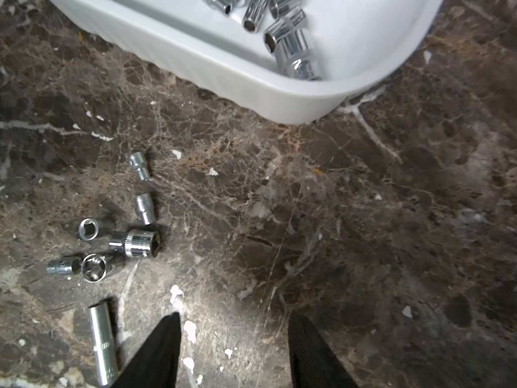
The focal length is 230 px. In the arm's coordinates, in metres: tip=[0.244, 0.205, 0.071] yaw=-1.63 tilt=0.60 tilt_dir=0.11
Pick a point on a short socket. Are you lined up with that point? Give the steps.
Short socket: at (295, 20)
Spot straight below the gripper: (242, 285)
Offset right in the picture ≈ 0.035 m
Offset up in the picture ≈ 0.160 m
Picture right, in the arm's axes = (cos(yaw), sin(yaw)) = (cos(-1.63), sin(-1.63)) = (-0.059, -0.998)
Picture up, in the arm's axes = (-sin(yaw), cos(yaw)) = (0.998, -0.059)
Move = offset right * picture right + offset up * picture up = 0.035 * (-0.059, -0.998) + 0.160 * (0.998, -0.059) = (0.158, -0.044) m
Goal = tip + move = (0.244, 0.205) + (0.158, -0.044) = (0.402, 0.161) m
Distance to move = sqrt(0.158^2 + (-0.044)^2) = 0.164 m
Lined up (within 0.02 m)? 0.164 >= 0.02, so no
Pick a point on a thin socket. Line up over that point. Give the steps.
Thin socket: at (136, 160)
Spot straight below the gripper: (242, 285)
Offset right in the picture ≈ -0.072 m
Offset up in the picture ≈ 0.076 m
Picture right, in the arm's axes = (cos(yaw), sin(yaw)) = (cos(-1.63), sin(-1.63)) = (-0.059, -0.998)
Picture up, in the arm's axes = (-sin(yaw), cos(yaw)) = (0.998, -0.059)
Move = offset right * picture right + offset up * picture up = -0.072 * (-0.059, -0.998) + 0.076 * (0.998, -0.059) = (0.080, 0.067) m
Goal = tip + move = (0.244, 0.205) + (0.080, 0.067) = (0.324, 0.272) m
Distance to move = sqrt(0.080^2 + 0.067^2) = 0.104 m
Lined up before moving (within 0.02 m)? 0.104 >= 0.02, so no
